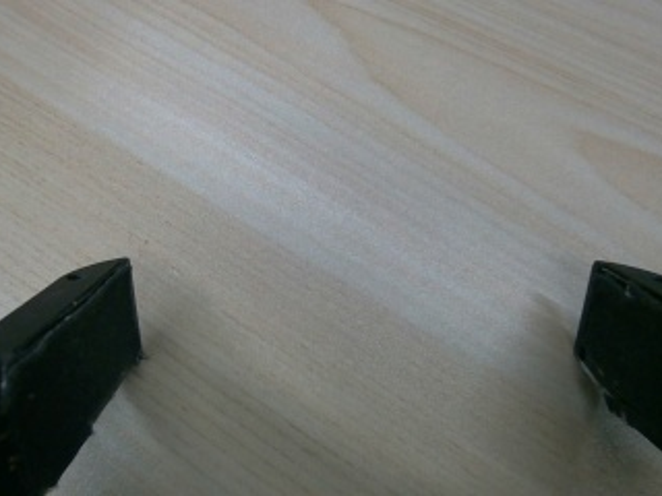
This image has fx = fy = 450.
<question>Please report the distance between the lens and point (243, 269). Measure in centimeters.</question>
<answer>Roughly 10.3 centimeters.</answer>
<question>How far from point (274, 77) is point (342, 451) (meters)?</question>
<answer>Roughly 0.095 meters.</answer>
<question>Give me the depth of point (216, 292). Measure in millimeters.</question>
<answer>Roughly 101 millimeters.</answer>
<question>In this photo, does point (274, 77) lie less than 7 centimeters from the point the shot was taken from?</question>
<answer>No.</answer>
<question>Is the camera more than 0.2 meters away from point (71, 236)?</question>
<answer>No.</answer>
